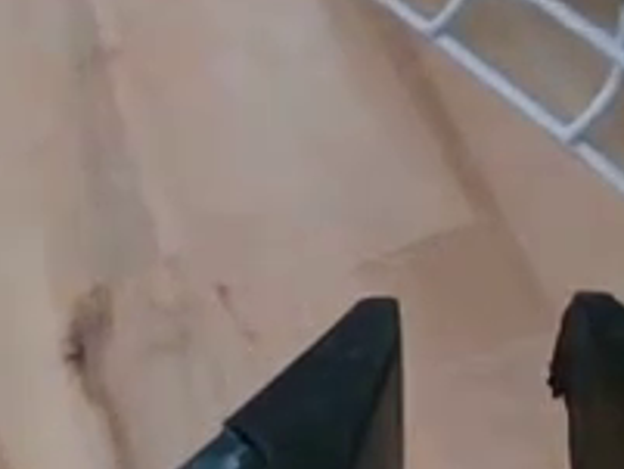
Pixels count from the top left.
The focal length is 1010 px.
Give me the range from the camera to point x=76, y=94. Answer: 384 millimetres
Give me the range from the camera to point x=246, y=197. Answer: 336 millimetres
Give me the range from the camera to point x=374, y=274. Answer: 306 millimetres
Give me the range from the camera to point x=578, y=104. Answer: 328 millimetres
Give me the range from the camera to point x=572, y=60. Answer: 341 millimetres
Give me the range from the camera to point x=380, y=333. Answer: 96 millimetres
